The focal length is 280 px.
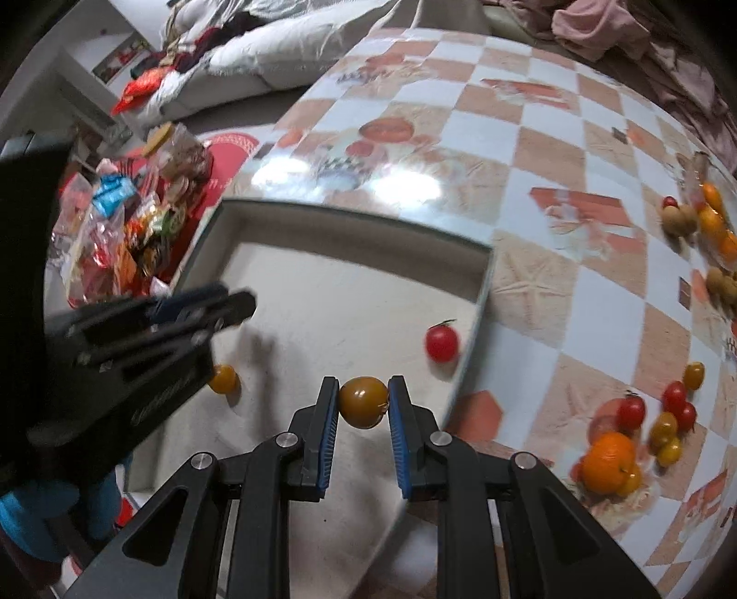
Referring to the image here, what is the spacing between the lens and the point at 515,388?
14.4cm

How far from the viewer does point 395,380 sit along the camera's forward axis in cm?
11.4

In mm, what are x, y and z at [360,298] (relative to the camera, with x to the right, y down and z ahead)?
(-1, -10, 181)

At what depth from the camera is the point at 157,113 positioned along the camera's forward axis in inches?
51.03

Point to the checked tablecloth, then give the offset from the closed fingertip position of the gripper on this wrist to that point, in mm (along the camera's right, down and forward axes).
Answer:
(543,203), offset (132, -118, 36)

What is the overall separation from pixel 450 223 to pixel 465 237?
0.047 m

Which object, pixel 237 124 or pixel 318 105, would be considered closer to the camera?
pixel 318 105

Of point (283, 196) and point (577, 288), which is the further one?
point (283, 196)

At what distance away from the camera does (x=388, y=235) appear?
0.168 meters

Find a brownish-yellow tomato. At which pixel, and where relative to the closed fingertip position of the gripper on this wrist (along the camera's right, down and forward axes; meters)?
[363, 402], offset (0.000, -0.001, -0.020)

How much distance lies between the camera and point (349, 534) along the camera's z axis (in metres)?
0.139

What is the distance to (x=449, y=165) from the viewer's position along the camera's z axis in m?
0.193

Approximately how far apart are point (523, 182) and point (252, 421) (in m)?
0.264

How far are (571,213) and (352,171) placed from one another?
179 mm

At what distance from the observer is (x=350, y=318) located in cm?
17.9

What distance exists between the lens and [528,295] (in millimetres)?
155

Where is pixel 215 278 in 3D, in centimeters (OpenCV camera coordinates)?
(-12.6, -3.1, 22.1)

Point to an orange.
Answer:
(606, 462)

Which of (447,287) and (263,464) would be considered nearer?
(263,464)
